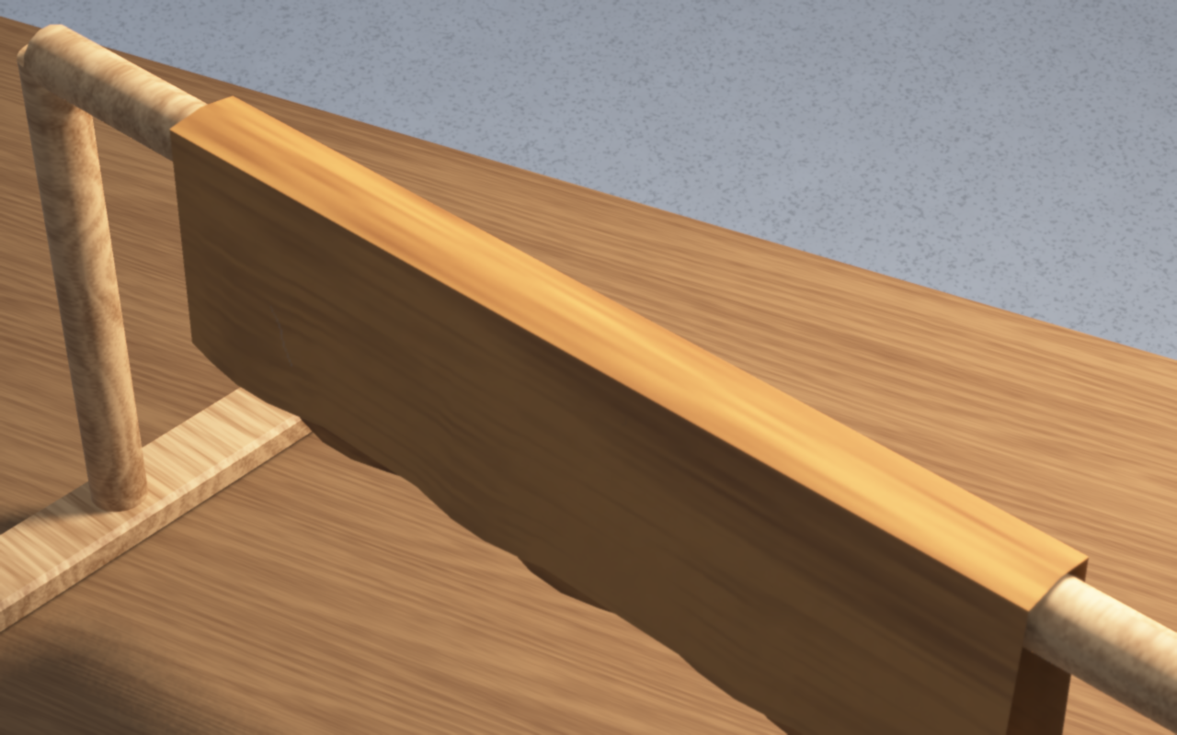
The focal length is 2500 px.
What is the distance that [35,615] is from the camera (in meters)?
0.825

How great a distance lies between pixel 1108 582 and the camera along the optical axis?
83.5 cm

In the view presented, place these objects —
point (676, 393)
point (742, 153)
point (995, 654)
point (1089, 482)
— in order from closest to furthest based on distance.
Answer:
point (995, 654)
point (676, 393)
point (1089, 482)
point (742, 153)

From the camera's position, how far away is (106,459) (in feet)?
2.733

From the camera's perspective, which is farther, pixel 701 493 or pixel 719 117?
pixel 719 117

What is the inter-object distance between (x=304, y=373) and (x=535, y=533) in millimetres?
90

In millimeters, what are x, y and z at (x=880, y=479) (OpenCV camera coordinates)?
(67, 26, 576)

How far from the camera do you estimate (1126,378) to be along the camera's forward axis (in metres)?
0.921

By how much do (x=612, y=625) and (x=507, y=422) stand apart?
191mm

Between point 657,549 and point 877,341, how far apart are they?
0.332 meters

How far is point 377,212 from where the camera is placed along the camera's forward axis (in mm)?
662

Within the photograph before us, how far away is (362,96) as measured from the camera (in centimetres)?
256.7

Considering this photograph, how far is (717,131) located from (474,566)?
1.706 meters

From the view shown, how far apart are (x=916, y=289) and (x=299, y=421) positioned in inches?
9.71

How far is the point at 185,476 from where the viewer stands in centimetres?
86.2

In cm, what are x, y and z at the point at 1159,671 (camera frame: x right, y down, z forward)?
(12.2, 6.5, 53.3)

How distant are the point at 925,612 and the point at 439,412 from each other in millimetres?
158

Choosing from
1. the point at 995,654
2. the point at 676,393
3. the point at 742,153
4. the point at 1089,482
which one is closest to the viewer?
the point at 995,654

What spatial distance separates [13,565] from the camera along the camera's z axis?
2.712 ft

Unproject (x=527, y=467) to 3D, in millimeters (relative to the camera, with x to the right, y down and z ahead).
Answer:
(-16, 26, 648)

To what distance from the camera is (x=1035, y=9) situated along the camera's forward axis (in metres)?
2.700

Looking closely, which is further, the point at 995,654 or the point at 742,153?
the point at 742,153

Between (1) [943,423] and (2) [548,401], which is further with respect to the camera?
(1) [943,423]
